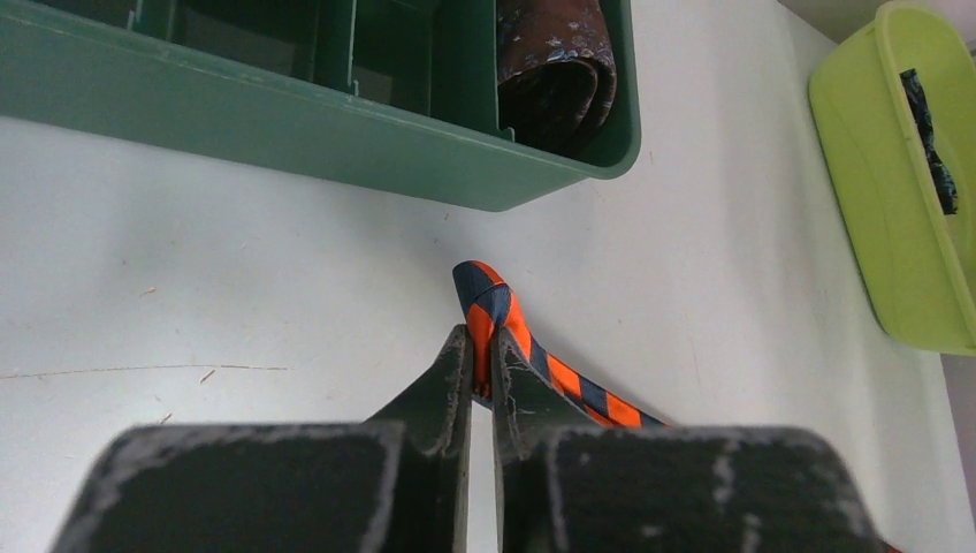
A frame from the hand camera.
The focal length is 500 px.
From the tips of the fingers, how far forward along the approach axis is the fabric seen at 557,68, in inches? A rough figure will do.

The fabric seen at 557,68: 5 inches.

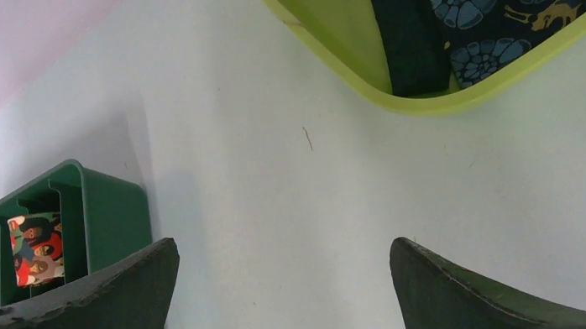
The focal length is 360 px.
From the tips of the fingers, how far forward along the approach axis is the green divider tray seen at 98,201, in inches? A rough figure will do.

The green divider tray seen at 98,201: 5 inches.

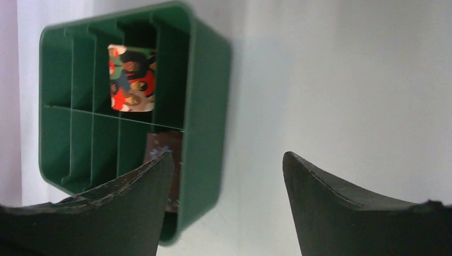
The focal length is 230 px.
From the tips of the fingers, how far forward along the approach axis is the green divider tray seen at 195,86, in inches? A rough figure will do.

The green divider tray seen at 195,86: 3 inches.

